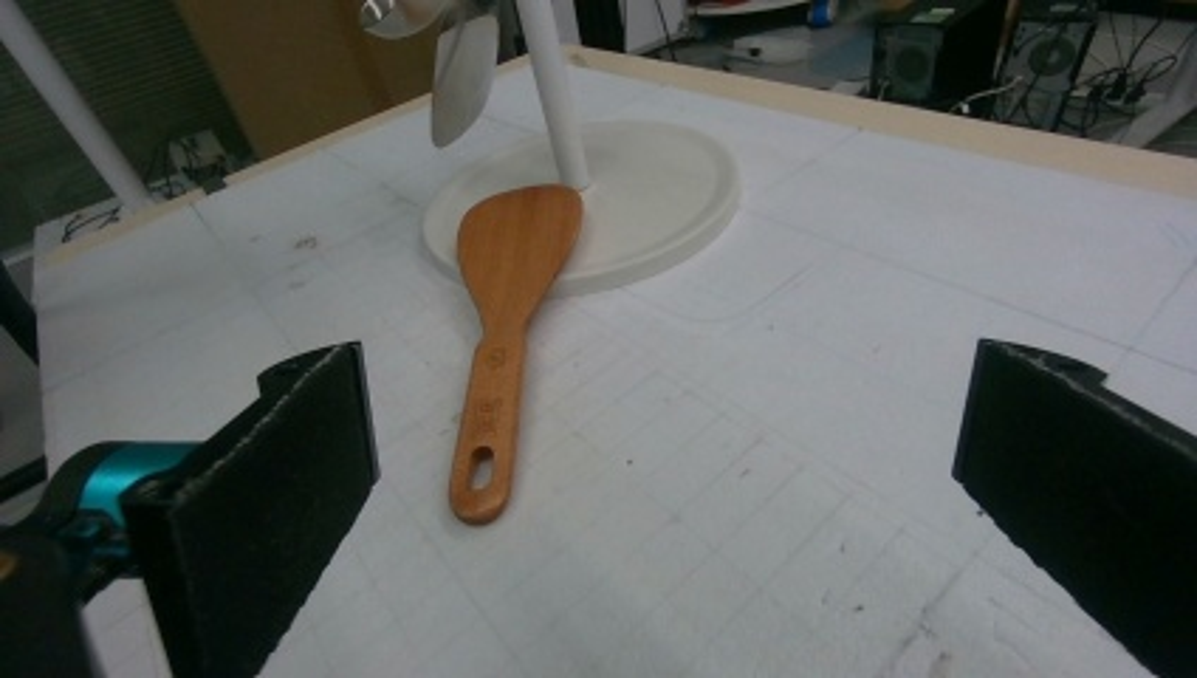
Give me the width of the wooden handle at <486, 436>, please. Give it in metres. I'd put it at 0.024 m.
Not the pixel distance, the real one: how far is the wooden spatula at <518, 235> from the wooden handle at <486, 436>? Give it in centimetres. Around 14.0 cm, point to point.
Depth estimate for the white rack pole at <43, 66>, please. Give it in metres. About 1.815 m from the camera.
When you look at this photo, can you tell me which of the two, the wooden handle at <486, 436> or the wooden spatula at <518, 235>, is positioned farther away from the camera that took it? The wooden spatula, it's more distant.
